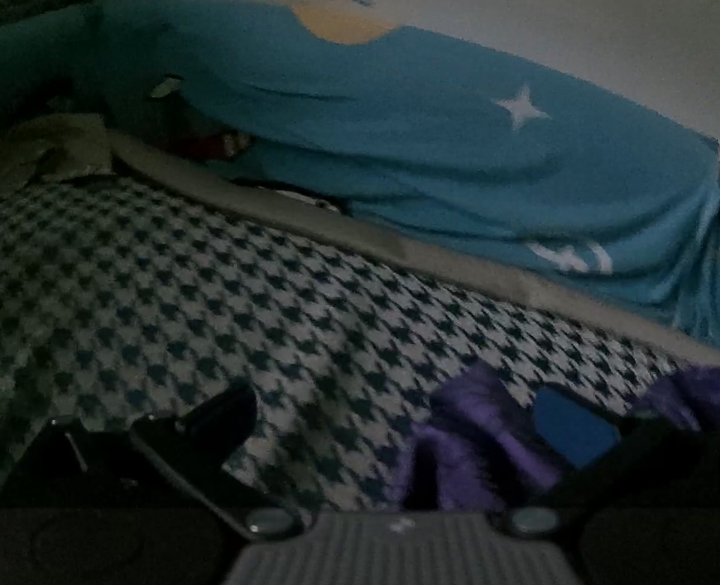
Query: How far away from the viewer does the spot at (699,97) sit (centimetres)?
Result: 30.3cm
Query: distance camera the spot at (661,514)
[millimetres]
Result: 54mm
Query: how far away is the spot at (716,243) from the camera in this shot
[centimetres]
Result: 28.3cm
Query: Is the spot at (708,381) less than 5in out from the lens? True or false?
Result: False
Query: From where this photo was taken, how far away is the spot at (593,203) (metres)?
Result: 0.315m
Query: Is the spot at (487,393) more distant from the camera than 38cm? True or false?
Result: False
